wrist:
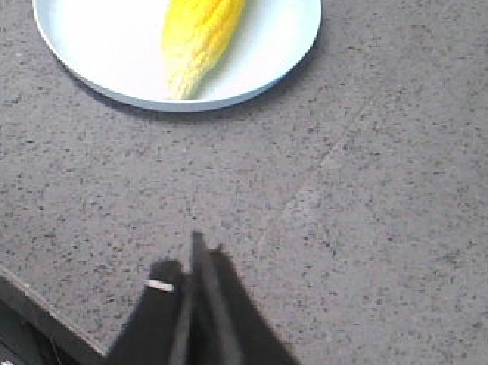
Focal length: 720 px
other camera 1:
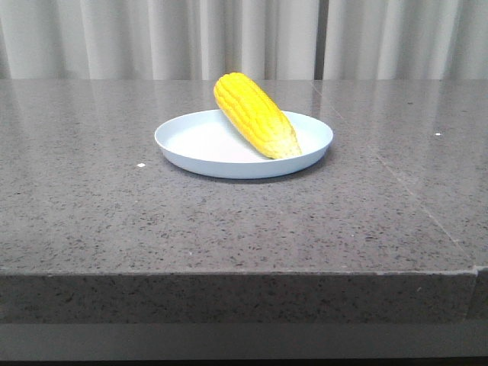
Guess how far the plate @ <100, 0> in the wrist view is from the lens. 47.0 centimetres
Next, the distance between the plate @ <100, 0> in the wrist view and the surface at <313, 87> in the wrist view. 15.2 centimetres
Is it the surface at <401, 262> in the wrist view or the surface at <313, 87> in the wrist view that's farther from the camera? The surface at <313, 87> in the wrist view
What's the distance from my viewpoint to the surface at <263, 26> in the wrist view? 47.4 centimetres
